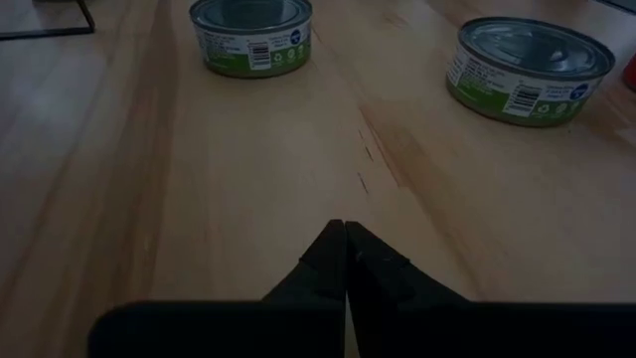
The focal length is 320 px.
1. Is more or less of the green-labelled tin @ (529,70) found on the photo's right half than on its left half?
more
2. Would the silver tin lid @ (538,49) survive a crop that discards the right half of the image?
no
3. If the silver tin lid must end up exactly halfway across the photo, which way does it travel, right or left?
left
